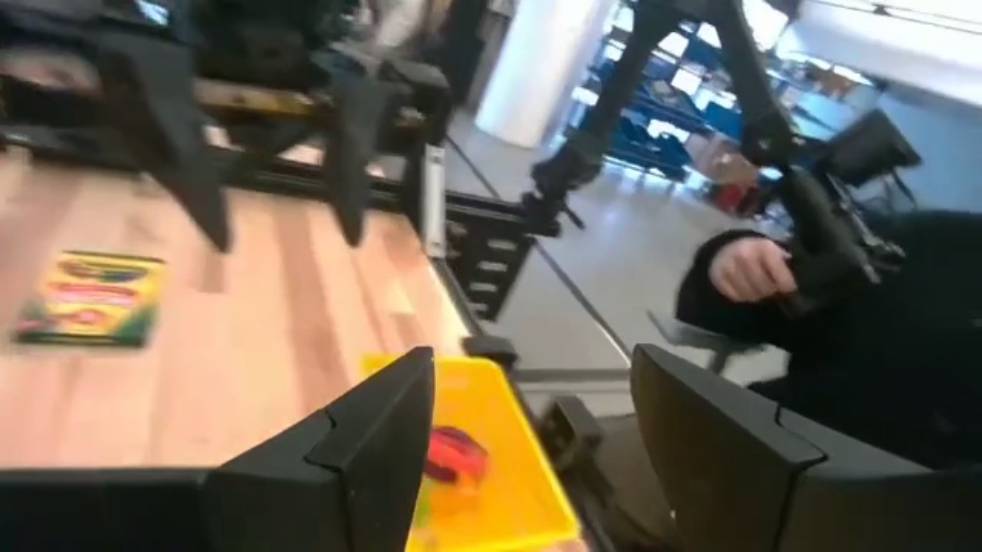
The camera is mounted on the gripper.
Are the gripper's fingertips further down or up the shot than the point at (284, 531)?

up

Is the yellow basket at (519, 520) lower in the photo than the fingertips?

yes

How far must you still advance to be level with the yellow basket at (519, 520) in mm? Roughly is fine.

164

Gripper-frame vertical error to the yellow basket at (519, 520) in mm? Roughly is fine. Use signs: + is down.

212

